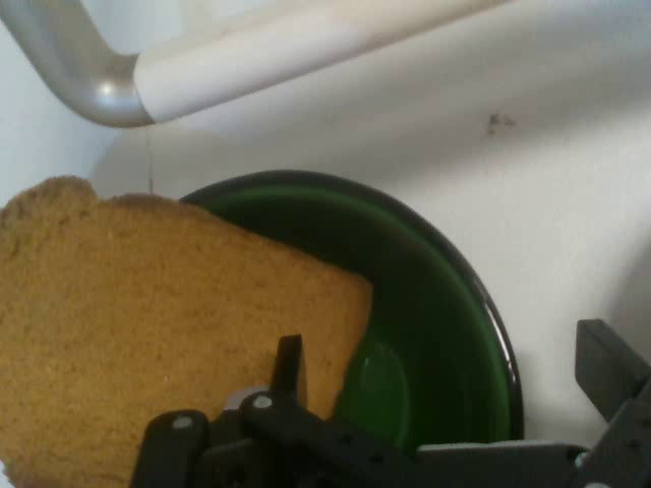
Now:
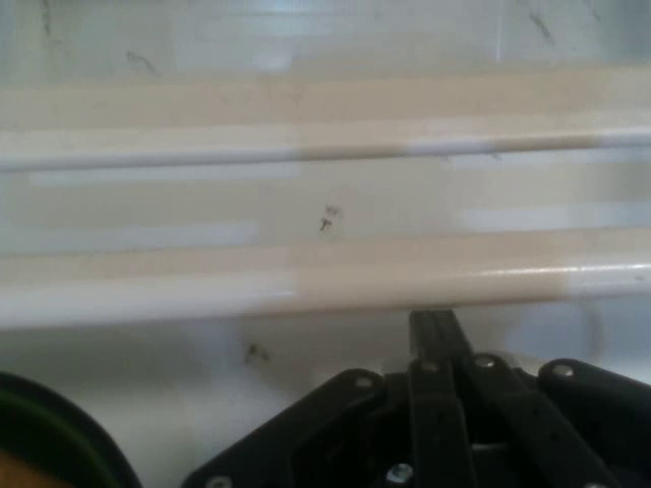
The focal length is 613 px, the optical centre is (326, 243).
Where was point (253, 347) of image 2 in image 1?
[493, 117]
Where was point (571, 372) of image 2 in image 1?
out of view
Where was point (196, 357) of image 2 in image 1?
[435, 143]
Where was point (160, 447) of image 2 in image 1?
hidden
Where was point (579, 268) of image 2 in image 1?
out of view
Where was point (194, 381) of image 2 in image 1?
[441, 167]
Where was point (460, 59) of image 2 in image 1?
out of view
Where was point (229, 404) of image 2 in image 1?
[484, 180]
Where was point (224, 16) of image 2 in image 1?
out of view
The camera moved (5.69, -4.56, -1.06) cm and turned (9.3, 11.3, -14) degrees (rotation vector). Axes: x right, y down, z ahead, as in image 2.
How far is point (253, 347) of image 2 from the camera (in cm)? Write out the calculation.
In image 1: (493, 117)
Lens distortion: small
Corrected for the turn = (493, 117) rotated by (-9.3, -11.3, 14) degrees = (380, 248)
Shift in x = 380 - 253 = 127 px
Pixels from centre = 380 - 326 = 54 px
Depth = (focal length * move right - pixels from centre * move ahead) / shift = (613 * 5.69 - 54 * (-1.06)) / 127 = (3487.97 - (-57.24)) / 127 = 3545.21 / 127 = 27.9 cm
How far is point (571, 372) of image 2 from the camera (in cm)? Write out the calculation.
In image 1: out of view, so can't triangulate
Estimated depth ≈ 13.6 cm
